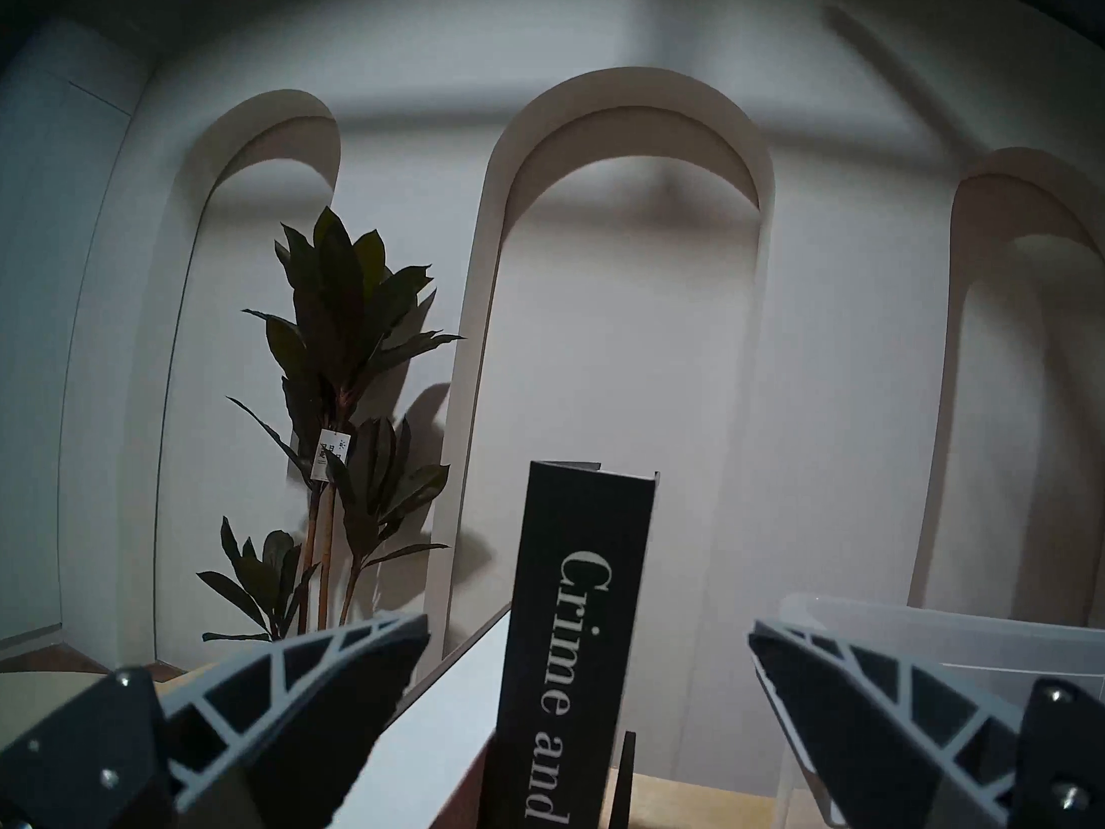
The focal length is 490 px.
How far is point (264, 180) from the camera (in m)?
1.576
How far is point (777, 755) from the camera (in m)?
1.256
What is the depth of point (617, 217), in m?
1.436
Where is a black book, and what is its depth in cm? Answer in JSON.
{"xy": [586, 521], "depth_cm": 15.1}
